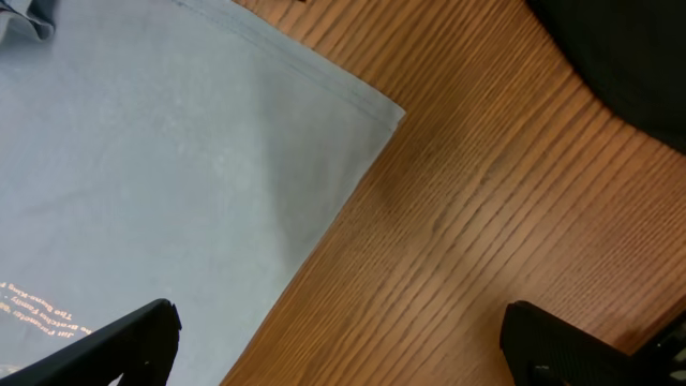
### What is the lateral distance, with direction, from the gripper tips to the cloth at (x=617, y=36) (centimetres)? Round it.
right: 17

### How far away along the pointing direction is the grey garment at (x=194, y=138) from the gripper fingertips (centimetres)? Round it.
15

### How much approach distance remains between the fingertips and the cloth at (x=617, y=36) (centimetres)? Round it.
16

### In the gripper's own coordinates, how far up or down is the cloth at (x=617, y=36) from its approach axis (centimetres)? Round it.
up: 7

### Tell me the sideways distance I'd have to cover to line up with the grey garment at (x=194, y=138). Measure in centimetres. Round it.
left: 10

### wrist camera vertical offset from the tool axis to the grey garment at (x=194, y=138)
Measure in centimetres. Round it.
up: 1

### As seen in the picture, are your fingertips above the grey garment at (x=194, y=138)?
no

